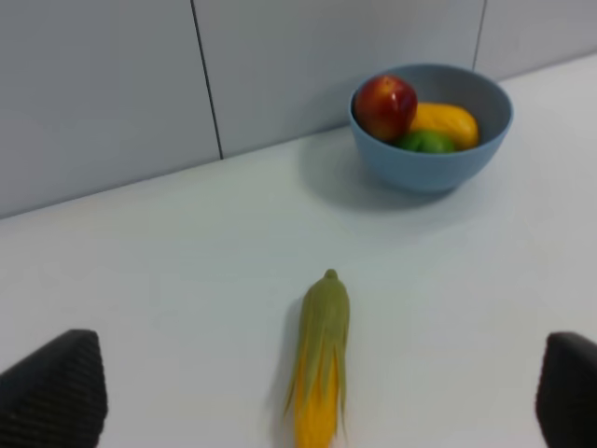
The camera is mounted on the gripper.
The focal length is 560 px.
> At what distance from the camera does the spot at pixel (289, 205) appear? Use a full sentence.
In this image, the depth of the spot at pixel (289, 205) is roughly 72.3 centimeters.
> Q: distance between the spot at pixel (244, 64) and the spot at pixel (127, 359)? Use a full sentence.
Going straight from the spot at pixel (244, 64) to the spot at pixel (127, 359) covers 37.2 centimeters.
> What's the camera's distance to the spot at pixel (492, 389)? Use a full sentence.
The distance between the camera and the spot at pixel (492, 389) comes out to 53.8 centimeters.
